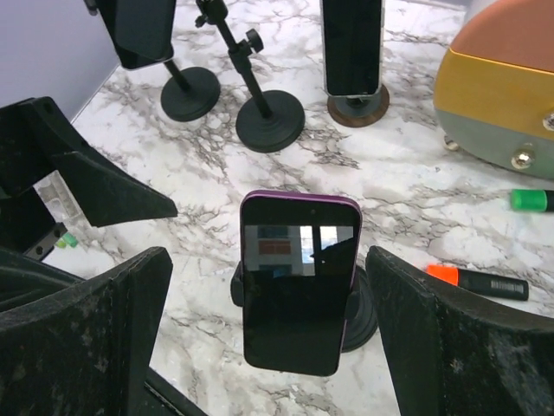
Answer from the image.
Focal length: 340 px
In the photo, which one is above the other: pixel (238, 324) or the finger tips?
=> The finger tips appear above pixel (238, 324) in the photo.
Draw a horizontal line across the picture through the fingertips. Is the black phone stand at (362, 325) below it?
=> Yes.
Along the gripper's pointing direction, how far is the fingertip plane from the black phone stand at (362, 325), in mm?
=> 72 millimeters from the fingertips.
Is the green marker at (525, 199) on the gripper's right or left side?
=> Right, judging by the image.
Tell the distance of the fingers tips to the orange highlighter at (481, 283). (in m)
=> Distance is 0.335 meters.
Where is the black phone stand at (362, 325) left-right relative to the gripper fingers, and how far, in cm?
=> From here, 10.3 centimeters right.
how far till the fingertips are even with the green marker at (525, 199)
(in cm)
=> Close to 18.5 centimeters.
